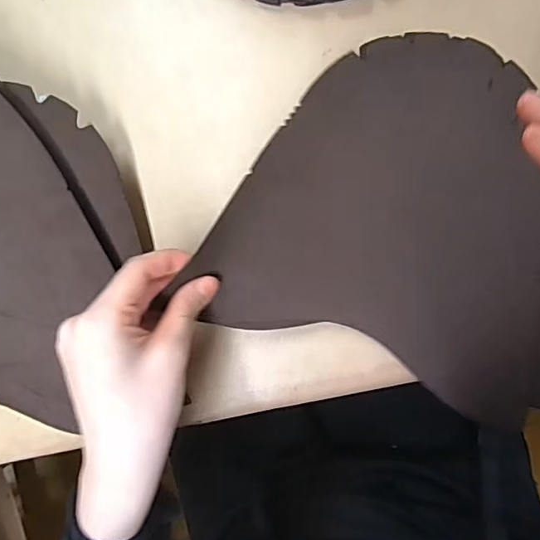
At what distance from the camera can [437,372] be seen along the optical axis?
33.0cm

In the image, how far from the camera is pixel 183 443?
52.2cm

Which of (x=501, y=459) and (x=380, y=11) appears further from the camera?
(x=501, y=459)

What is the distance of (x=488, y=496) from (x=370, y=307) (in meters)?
0.220

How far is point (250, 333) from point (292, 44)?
7.71 inches

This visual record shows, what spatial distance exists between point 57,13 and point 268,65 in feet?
0.527

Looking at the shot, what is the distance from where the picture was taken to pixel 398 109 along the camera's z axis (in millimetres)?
316

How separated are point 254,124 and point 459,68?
0.132 meters

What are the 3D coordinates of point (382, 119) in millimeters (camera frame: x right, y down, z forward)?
(69, -92, 318)

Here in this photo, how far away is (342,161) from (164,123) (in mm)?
129

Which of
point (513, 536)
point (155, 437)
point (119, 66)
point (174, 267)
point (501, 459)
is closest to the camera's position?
point (155, 437)

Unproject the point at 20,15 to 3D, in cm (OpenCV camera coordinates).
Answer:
(-18.0, -18.3, 37.2)

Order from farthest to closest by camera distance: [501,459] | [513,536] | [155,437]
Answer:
[501,459] > [513,536] > [155,437]

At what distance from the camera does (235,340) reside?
359mm

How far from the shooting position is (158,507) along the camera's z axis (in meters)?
0.330

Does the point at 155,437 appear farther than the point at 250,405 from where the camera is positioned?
No

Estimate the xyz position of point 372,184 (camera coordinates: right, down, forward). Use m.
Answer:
(0.064, -0.054, 0.326)

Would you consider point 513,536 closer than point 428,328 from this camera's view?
No

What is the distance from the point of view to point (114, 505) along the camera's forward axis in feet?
0.899

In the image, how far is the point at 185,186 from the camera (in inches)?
14.13

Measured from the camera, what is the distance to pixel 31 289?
1.104ft

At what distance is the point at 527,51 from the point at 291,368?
0.806 feet

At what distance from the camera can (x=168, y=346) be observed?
0.287m
